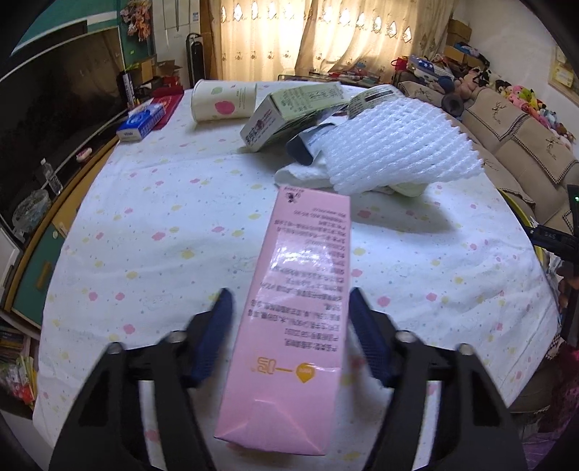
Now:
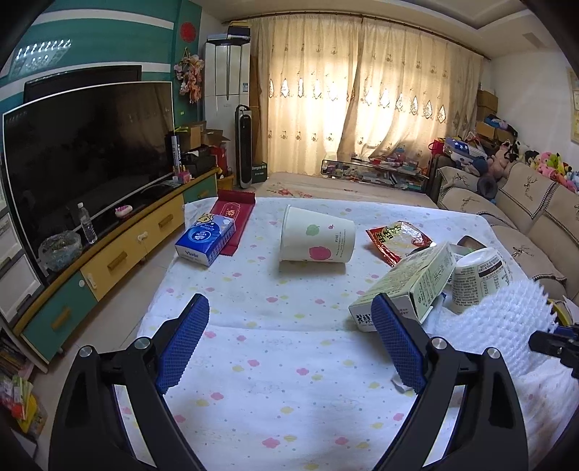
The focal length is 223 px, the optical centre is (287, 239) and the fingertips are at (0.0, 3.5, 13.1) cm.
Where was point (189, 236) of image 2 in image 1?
[127, 122]
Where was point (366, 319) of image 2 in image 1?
[251, 136]
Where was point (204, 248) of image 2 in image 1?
[137, 125]
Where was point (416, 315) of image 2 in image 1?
[280, 111]
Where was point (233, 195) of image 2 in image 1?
[166, 91]
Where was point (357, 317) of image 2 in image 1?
[246, 139]
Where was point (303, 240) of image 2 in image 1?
[208, 99]
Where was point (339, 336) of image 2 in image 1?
[232, 156]
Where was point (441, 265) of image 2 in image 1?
[322, 92]
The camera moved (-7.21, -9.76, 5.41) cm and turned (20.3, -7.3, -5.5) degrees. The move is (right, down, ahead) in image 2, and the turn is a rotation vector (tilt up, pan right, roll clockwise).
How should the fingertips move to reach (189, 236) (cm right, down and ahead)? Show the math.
Match in image 1: (127, 122)
Lens distortion: too large to triangulate
Depth: about 26.7 cm
Right of the camera: about -12.5 cm
Down from the camera: about -0.4 cm
Offset = (right, down, depth) - fingertips = (-12.5, -0.4, 26.7) - (0.0, 3.5, 13.1) = (-12.5, -3.9, 13.6) cm
Would closing now pinch that exact spot? no
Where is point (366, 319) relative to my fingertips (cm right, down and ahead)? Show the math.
Match in image 1: (251, 136)
Lens distortion: too large to triangulate
Depth: about 17.9 cm
Right of the camera: about 7.0 cm
Down from the camera: about 7.0 cm
Offset = (right, down, depth) - fingertips = (7.0, 7.0, 17.9) - (0.0, 3.5, 13.1) = (7.0, 3.5, 4.8) cm
Would closing now pinch that exact spot? no
